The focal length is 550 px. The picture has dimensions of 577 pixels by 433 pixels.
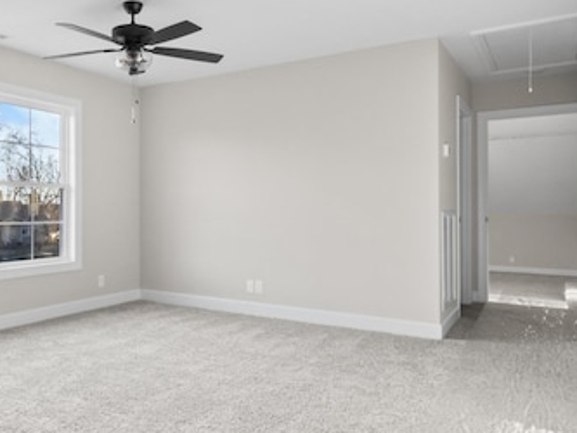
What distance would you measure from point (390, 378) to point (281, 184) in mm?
2372

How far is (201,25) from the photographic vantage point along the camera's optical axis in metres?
4.21

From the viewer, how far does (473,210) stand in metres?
6.84

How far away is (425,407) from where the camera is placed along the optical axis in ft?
10.4

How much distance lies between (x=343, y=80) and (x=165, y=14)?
6.20ft

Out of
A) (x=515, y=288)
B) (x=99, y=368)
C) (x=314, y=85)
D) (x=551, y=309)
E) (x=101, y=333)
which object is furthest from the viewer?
(x=515, y=288)

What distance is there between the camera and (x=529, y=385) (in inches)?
145

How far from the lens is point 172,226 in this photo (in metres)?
6.01

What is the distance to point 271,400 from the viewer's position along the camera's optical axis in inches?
122

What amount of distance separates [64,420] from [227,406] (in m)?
0.87

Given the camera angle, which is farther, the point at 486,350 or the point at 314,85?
the point at 314,85

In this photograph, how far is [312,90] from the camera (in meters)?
5.33

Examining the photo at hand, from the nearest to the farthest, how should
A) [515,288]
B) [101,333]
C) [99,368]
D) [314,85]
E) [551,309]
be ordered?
[99,368] → [101,333] → [314,85] → [551,309] → [515,288]

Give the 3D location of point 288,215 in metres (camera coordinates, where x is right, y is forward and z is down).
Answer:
(-0.03, 5.45, -0.01)

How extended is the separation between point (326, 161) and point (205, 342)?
205 centimetres

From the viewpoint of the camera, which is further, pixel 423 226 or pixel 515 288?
pixel 515 288

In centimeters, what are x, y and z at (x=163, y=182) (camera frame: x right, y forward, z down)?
(-143, 607, -39)

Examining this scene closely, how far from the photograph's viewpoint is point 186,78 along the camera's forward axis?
5889mm

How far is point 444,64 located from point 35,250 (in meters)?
4.11

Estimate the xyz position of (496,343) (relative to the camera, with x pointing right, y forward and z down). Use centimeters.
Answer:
(160, 475, 101)

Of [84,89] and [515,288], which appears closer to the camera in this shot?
[84,89]

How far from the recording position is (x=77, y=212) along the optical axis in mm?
5271

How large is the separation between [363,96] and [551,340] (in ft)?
8.37
